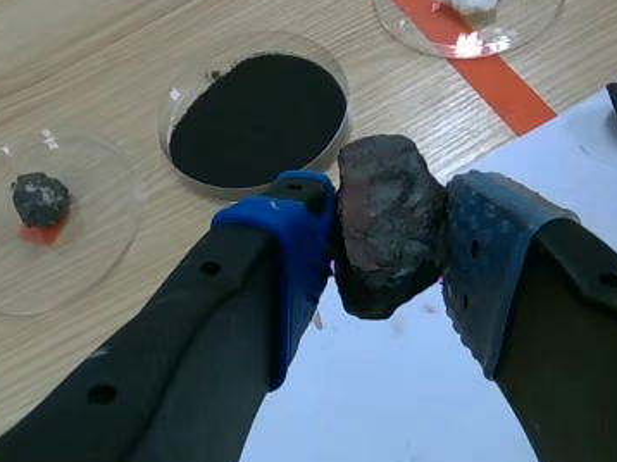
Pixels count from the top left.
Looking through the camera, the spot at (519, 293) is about 12 cm away.
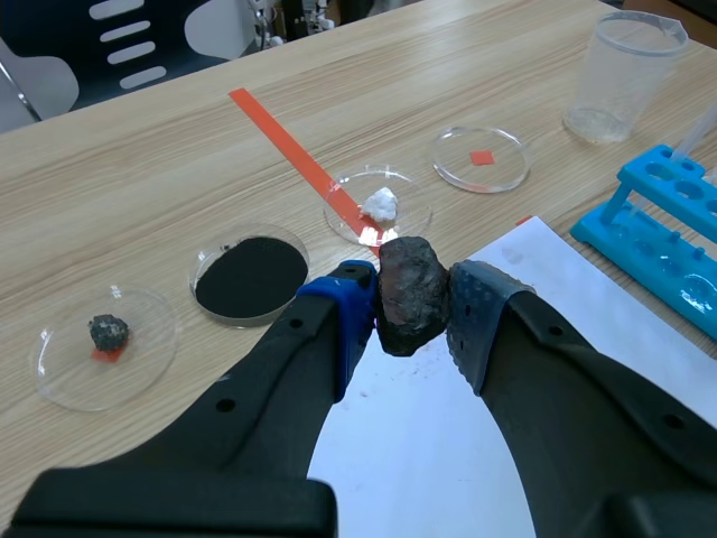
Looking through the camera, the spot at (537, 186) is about 40 cm away.
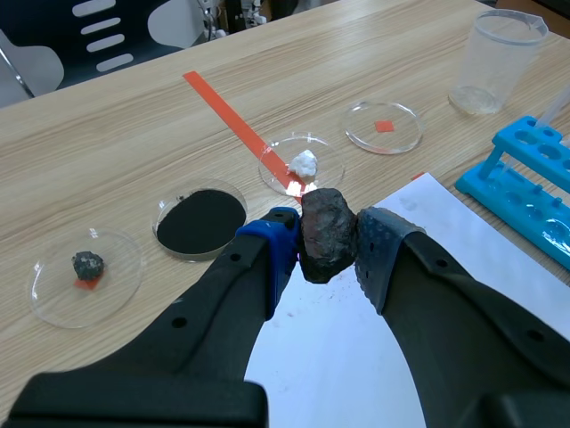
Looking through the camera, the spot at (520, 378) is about 7 cm away.
